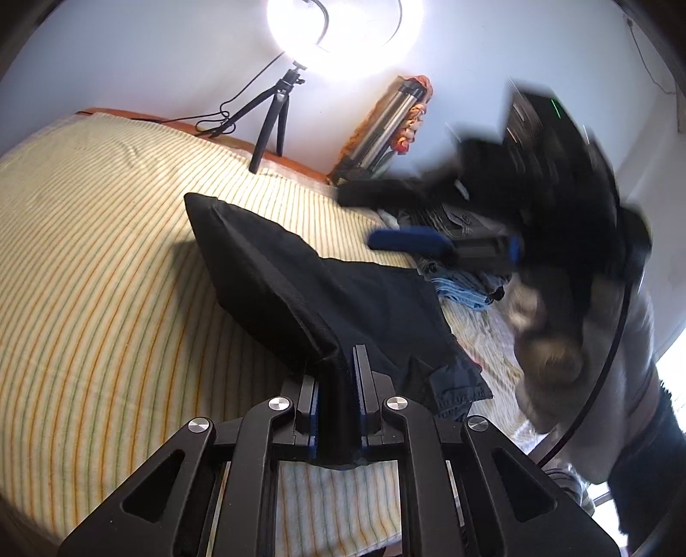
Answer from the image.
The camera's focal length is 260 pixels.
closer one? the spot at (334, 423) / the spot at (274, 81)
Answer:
spot at (334, 423)
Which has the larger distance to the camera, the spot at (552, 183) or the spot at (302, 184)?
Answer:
spot at (302, 184)
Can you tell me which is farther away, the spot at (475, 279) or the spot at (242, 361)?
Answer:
spot at (475, 279)
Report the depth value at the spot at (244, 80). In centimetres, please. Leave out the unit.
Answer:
35.7
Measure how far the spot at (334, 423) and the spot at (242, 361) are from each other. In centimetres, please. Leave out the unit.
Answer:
9.0
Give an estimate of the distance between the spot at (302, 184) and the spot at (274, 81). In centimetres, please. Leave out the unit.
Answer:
22.0
